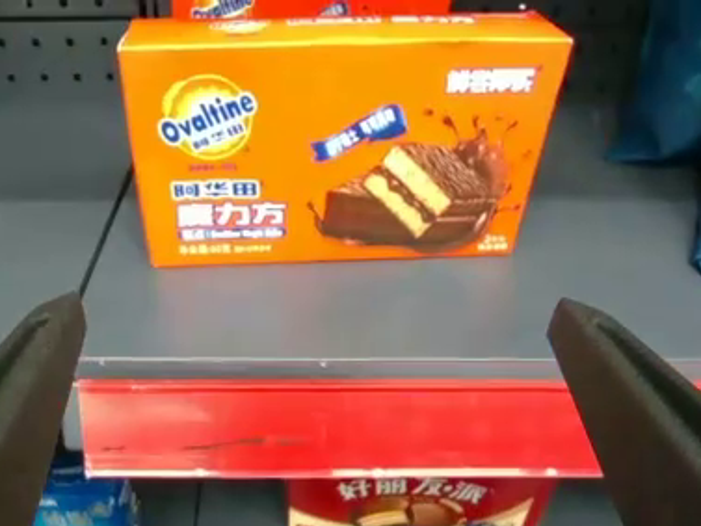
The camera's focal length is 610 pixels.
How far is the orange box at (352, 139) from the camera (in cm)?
31.3
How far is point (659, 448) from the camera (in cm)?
8.9
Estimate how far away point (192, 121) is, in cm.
29.7
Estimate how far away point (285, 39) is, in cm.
27.8
